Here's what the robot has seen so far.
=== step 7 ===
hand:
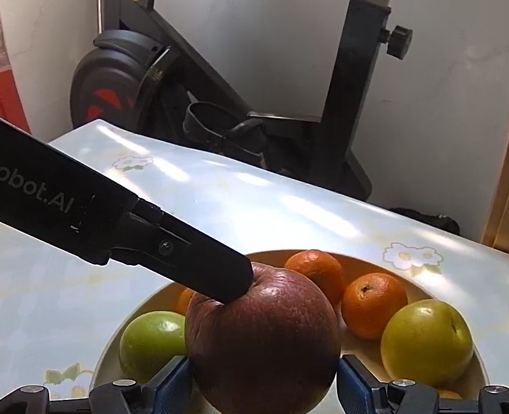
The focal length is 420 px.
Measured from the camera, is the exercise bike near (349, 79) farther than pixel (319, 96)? no
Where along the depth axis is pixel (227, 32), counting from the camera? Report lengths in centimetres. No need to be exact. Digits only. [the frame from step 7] 109
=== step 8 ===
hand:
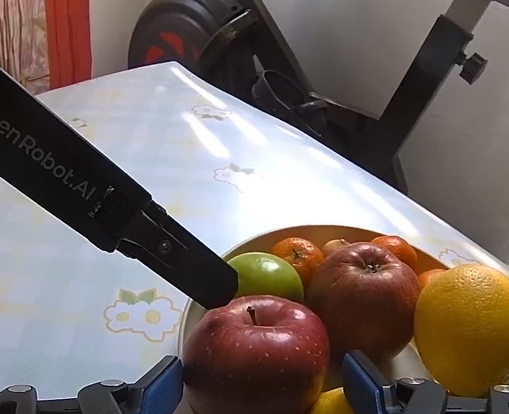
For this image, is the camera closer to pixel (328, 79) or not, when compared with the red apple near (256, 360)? no
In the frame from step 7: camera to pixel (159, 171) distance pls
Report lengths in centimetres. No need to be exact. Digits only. 43
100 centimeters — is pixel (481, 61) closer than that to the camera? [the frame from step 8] yes
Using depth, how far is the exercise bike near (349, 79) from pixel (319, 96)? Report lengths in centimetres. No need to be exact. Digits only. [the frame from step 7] 38
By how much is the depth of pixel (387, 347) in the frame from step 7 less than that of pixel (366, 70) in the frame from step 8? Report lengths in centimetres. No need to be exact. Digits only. 84
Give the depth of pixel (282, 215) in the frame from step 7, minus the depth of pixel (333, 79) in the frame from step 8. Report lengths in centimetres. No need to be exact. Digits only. -75
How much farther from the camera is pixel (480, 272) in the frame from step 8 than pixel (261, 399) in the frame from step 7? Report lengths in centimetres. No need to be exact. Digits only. 5
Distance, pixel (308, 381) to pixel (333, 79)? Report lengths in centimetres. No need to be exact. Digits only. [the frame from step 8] 106
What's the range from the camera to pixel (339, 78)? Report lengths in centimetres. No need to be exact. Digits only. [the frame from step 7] 68
